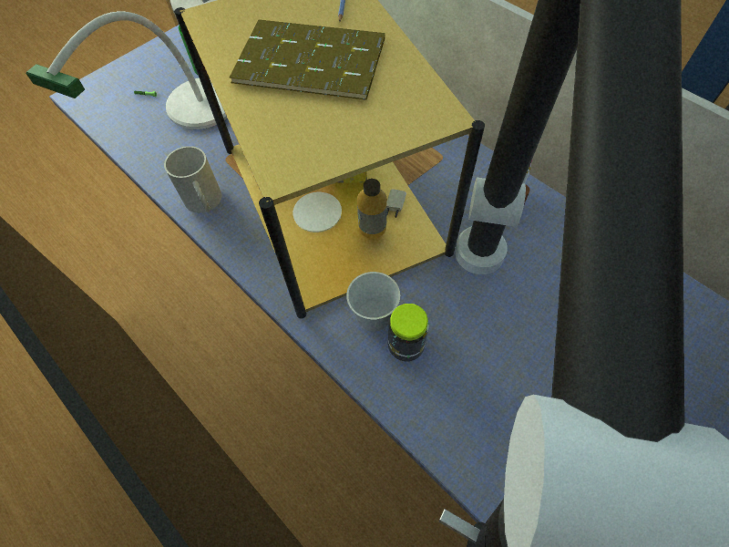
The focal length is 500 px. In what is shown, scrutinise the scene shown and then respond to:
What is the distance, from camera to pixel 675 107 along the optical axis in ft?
0.83

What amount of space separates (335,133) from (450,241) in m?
0.33

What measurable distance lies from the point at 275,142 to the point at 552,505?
1.900 ft

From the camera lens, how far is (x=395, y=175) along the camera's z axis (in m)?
1.04

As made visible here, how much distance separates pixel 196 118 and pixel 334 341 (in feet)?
2.08

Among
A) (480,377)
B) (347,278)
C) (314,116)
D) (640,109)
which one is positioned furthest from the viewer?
(347,278)

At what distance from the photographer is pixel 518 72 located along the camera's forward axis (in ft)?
1.89

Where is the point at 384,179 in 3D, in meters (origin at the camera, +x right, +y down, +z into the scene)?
(0.041, -0.197, 1.037)

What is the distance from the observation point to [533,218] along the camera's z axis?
39.11 inches

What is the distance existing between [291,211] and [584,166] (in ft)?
2.61

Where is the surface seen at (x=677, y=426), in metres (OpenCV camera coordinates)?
(0.129, 0.063, 0.204)

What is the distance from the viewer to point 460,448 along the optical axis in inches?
30.66

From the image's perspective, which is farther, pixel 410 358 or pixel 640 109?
pixel 410 358

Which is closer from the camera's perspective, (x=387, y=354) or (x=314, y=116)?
(x=314, y=116)

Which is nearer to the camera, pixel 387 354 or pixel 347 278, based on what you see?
pixel 387 354

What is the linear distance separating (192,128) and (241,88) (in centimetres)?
46.5

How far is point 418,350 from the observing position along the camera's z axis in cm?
81.6

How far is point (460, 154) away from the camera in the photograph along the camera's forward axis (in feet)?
3.55

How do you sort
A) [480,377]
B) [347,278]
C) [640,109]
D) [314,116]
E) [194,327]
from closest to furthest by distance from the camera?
[640,109] < [314,116] < [480,377] < [347,278] < [194,327]

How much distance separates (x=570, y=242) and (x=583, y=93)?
0.291ft

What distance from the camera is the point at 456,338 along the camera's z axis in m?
0.87

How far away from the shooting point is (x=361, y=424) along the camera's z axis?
1680mm

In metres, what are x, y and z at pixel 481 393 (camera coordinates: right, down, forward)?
(0.194, 0.198, 0.821)
